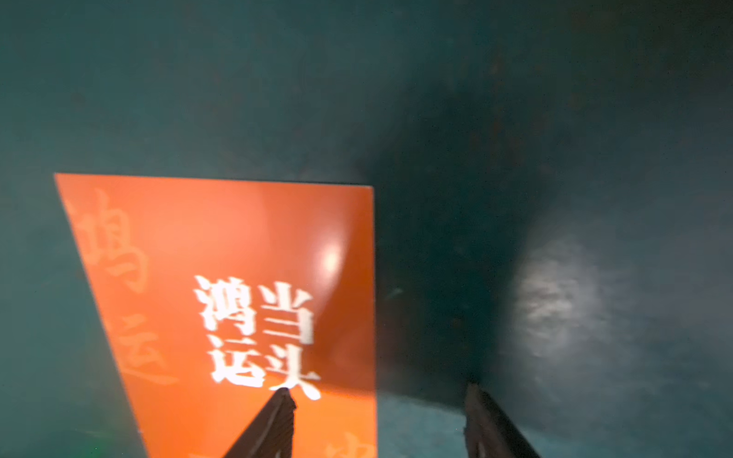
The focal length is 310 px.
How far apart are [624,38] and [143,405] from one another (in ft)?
0.618

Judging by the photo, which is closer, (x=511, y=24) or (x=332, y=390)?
(x=511, y=24)

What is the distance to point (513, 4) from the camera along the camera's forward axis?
6.6cm

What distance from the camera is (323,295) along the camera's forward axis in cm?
9.5

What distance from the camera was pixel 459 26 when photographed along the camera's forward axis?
0.225 ft

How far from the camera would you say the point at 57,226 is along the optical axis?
10.6cm

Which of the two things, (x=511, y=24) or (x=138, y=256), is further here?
(x=138, y=256)

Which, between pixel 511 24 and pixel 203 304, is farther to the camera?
pixel 203 304

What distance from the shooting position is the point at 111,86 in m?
0.088

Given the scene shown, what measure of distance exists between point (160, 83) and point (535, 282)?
113 millimetres

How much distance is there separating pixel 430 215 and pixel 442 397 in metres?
0.057

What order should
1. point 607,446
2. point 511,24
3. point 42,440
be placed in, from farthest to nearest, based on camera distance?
point 42,440 → point 607,446 → point 511,24

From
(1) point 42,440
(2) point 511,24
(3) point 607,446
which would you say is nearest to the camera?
(2) point 511,24

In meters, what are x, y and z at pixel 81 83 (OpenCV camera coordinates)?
(-0.081, -0.038, 0.089)

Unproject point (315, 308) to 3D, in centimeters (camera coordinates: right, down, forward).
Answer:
(-1.6, 2.3, 9.6)

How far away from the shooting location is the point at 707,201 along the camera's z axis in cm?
7.0

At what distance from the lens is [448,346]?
9.2 centimetres

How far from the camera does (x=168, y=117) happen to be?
87mm

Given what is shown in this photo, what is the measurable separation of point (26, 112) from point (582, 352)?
17.7 cm

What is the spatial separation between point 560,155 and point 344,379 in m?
0.088

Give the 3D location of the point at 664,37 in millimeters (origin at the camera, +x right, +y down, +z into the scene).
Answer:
(60, -36, 62)

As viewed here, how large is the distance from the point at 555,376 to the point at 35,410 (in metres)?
0.216

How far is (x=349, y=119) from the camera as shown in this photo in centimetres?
7.9
